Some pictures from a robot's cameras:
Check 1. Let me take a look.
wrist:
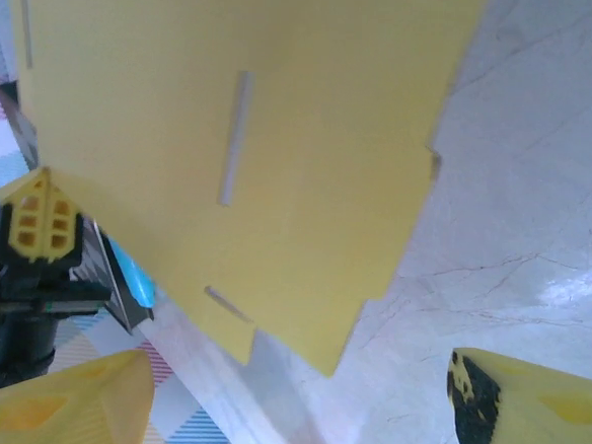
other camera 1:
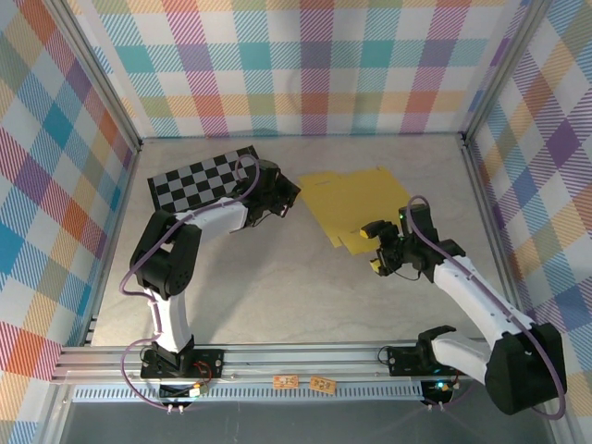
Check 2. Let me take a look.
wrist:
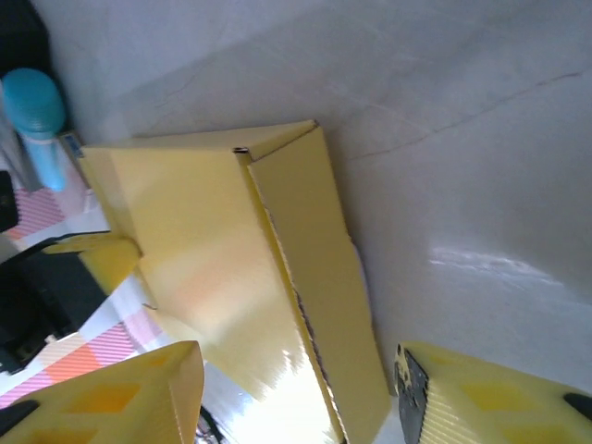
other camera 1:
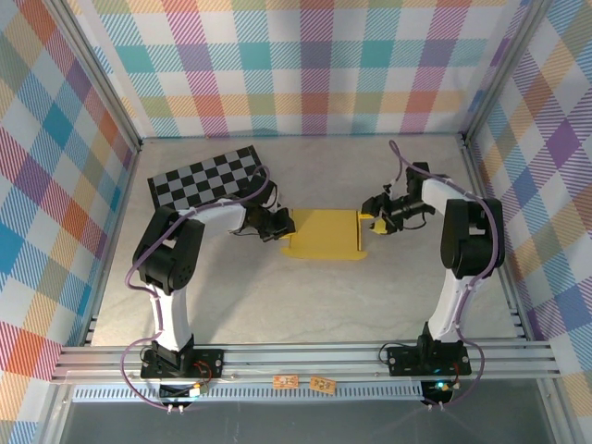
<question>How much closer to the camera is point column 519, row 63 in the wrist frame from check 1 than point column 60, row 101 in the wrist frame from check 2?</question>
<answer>6.7 inches</answer>
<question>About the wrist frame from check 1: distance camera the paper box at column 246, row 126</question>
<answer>5.2 inches</answer>
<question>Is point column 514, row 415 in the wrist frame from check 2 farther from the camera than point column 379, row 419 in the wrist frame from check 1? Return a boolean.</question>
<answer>false</answer>
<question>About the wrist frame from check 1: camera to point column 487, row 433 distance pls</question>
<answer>3.0 inches</answer>
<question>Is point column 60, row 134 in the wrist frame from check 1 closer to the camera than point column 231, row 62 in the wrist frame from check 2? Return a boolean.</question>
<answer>false</answer>
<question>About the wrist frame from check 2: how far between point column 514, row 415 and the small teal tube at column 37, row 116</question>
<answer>14.7 inches</answer>
